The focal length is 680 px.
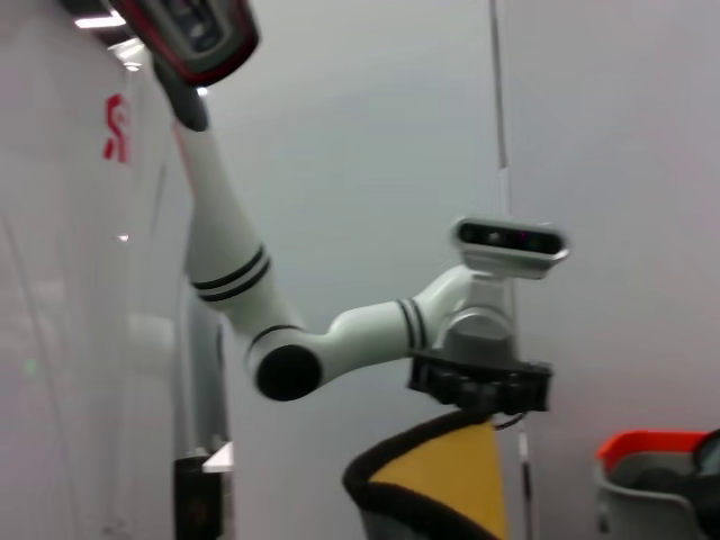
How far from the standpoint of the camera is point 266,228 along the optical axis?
0.904 metres

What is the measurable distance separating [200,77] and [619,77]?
0.668m

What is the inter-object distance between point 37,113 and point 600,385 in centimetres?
76.6

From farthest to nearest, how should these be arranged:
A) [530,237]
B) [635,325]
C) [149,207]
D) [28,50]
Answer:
[635,325] > [530,237] > [149,207] > [28,50]

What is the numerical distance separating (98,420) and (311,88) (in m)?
0.695

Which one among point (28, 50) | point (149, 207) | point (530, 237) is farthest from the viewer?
point (530, 237)

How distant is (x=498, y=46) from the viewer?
0.868m

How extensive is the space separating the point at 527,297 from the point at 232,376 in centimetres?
40.6

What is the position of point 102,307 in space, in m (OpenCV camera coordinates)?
(-0.106, 0.014, 0.274)

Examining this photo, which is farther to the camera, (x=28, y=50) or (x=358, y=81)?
(x=358, y=81)

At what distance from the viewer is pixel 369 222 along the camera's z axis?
885 millimetres

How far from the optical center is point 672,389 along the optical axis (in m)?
0.846

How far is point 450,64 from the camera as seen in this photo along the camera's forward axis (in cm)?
87.5

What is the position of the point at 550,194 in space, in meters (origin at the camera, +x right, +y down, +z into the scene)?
(0.230, -0.099, 0.860)

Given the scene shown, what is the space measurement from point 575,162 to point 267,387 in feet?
1.616

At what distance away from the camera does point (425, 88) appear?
34.58 inches

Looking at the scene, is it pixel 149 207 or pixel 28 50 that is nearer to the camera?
pixel 28 50

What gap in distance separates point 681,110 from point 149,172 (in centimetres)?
72.3

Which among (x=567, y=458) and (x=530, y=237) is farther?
(x=567, y=458)

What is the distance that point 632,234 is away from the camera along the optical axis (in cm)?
85.1

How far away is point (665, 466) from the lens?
2.574ft

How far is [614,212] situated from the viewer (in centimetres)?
85.3

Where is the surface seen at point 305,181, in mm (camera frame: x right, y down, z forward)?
(-82, -120, 898)
